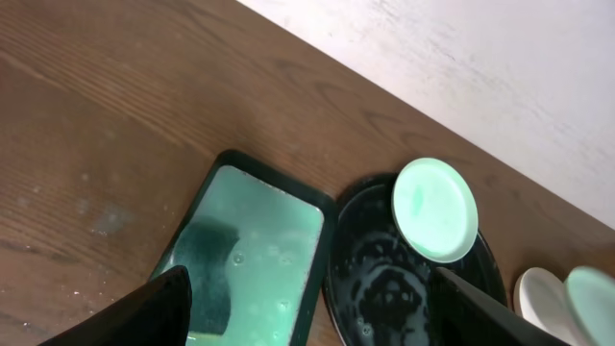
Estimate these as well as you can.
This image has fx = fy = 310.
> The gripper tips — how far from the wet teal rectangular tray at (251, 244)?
12.9 inches
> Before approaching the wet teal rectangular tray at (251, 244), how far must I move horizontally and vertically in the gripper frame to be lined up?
left: 3.0 inches; down: 7.5 inches
